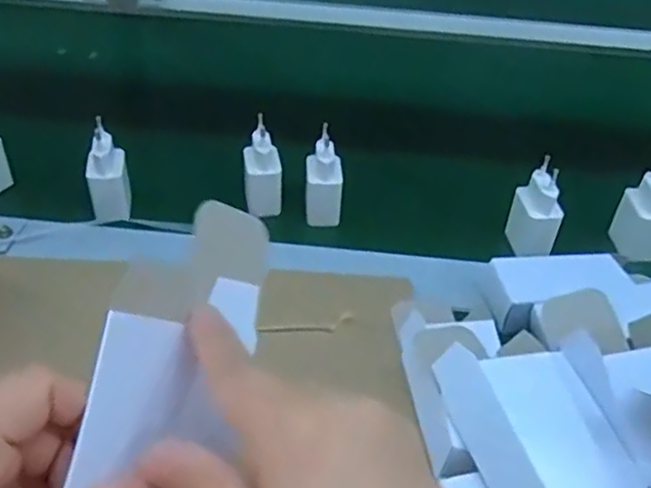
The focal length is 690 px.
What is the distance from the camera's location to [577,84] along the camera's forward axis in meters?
0.81

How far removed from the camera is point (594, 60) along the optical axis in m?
0.80

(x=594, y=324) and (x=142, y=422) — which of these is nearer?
(x=142, y=422)

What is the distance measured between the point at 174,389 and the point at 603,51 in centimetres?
73.8

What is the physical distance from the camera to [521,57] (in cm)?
79.6

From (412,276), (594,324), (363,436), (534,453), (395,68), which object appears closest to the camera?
(363,436)

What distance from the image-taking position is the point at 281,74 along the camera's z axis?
79.0 cm

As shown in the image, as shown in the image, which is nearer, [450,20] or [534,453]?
[534,453]

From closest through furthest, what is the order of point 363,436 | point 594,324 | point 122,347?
1. point 363,436
2. point 122,347
3. point 594,324

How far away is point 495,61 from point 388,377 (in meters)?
0.47

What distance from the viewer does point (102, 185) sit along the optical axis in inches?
21.36

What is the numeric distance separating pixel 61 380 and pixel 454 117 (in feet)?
2.25

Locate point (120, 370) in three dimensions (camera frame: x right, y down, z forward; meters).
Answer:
(-0.066, 0.041, 0.221)

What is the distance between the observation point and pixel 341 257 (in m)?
0.51

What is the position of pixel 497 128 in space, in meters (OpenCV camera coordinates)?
(0.208, -0.140, 0.832)

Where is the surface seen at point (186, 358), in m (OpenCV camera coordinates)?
(-0.049, 0.040, 0.241)

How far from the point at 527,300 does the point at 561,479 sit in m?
0.15

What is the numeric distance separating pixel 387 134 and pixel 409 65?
8.5cm

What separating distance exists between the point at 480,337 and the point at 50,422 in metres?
0.27

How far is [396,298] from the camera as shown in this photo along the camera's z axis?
0.48 meters

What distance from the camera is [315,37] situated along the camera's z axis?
779 millimetres

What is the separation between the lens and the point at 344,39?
78.4 cm

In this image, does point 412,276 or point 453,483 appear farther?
point 412,276
